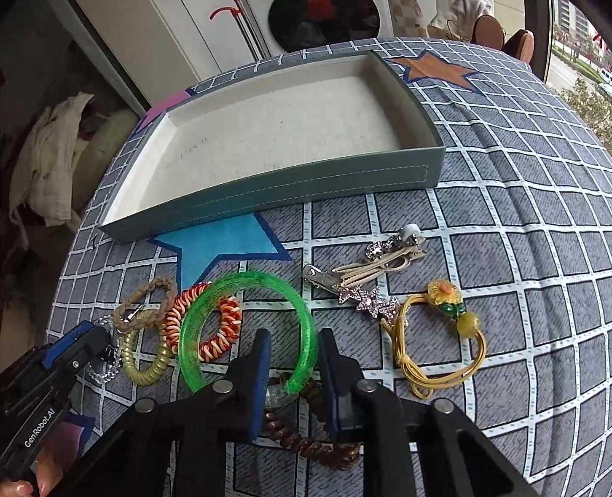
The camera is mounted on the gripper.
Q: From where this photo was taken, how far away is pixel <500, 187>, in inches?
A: 5.8 in
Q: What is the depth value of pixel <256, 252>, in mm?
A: 168 mm
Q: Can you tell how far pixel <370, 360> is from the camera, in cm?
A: 11.8 cm
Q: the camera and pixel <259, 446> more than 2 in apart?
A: yes
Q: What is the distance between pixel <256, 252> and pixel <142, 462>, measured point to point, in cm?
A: 14.0 cm
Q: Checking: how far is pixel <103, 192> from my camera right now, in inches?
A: 12.1 in
